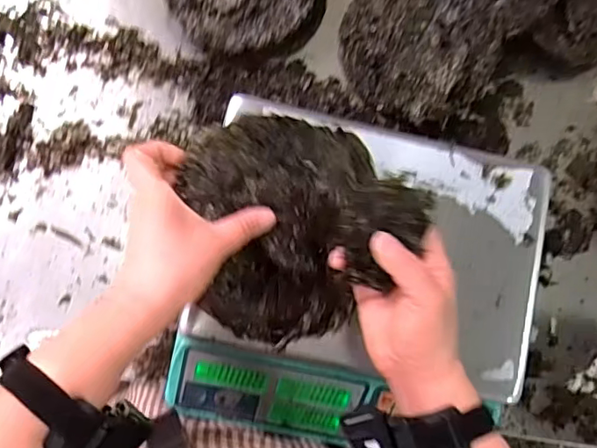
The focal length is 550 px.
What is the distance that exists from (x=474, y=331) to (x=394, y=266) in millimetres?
174

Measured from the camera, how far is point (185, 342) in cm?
51.1

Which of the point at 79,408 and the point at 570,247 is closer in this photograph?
the point at 79,408

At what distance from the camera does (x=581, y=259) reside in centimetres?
75.6

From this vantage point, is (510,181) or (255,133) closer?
(255,133)

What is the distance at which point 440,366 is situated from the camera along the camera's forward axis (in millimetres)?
402

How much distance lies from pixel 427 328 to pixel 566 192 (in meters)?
0.468

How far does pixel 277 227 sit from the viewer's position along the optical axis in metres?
0.442

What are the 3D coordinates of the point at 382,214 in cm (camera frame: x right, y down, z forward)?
(6.1, -0.7, 40.6)

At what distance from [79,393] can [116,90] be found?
0.451m

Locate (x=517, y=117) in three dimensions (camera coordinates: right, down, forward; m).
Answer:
(0.300, -0.146, 0.768)

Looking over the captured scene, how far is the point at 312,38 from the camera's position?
28.89 inches

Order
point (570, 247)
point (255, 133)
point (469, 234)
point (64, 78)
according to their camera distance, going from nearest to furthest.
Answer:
1. point (255, 133)
2. point (469, 234)
3. point (64, 78)
4. point (570, 247)

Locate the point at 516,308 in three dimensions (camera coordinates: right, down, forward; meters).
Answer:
(0.209, 0.081, 0.537)

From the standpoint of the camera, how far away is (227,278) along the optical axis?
435 millimetres

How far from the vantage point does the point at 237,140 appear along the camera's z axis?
441mm

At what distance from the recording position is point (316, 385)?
0.538m

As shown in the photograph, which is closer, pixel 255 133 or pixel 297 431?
pixel 255 133

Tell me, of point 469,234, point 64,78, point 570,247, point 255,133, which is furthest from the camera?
point 570,247

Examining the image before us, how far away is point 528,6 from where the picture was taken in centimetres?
72.1

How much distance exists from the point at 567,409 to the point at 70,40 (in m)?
0.795

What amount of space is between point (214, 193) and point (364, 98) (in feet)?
1.186

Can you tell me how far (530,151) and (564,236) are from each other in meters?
0.123
